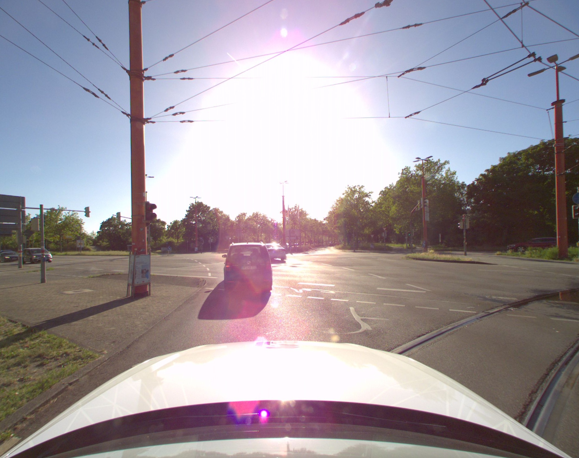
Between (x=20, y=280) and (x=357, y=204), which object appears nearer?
(x=20, y=280)

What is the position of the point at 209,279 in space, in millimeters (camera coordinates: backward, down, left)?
(-11442, 2242, 3662)

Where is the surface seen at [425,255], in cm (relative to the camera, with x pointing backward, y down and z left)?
(-2065, 203, -1035)

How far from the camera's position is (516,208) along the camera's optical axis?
34.9 m

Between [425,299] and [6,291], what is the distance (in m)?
13.1

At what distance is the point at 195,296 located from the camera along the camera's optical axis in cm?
754

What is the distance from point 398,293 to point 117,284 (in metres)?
10.4

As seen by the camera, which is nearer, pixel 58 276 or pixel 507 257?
pixel 58 276

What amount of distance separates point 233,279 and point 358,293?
3885 millimetres

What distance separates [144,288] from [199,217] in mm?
68124

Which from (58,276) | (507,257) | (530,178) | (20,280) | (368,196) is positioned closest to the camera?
(20,280)

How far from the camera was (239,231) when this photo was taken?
65305 mm

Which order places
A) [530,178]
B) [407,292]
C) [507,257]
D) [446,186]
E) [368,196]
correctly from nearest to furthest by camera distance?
[407,292] → [507,257] → [530,178] → [446,186] → [368,196]

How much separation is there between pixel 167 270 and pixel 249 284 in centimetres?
1011

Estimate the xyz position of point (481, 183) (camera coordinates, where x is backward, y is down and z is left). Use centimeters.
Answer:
(-3789, -601, -2612)

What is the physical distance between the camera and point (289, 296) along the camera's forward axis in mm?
7444

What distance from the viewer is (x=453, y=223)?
57.6m

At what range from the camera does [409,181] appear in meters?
56.3

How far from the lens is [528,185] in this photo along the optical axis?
34274 millimetres

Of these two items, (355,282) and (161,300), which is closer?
(161,300)

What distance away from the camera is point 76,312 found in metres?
5.37

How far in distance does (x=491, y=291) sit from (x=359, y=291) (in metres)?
3.88

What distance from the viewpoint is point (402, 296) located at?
7.39 metres
